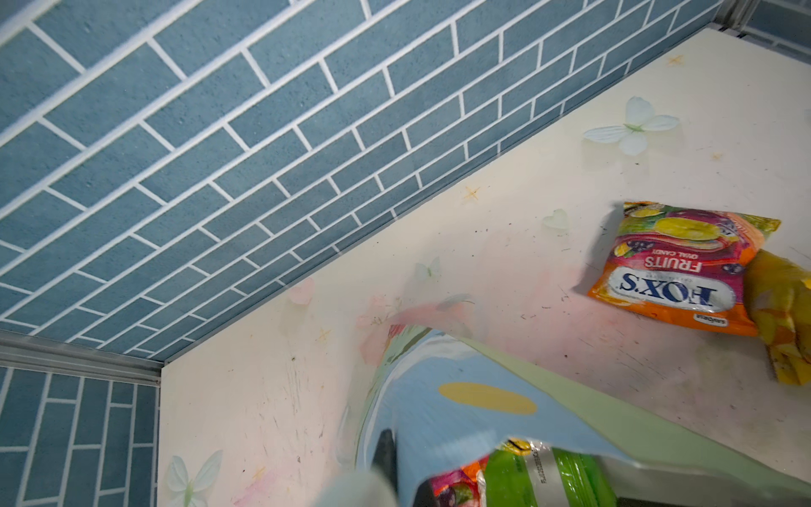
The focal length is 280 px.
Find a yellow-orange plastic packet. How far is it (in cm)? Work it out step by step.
Pixel: (682, 252)
Edge pixels: (671, 322), (694, 209)
Size in the image = √((694 - 671)² + (322 - 209)²) = 115 px
True size ≈ 12.4 cm
Distance = focal length · true size / size in the image = 280 · 12.4 / 115 = 30.2 cm
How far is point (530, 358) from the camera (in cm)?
35.4
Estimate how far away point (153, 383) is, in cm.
56.6
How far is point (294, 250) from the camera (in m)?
0.50
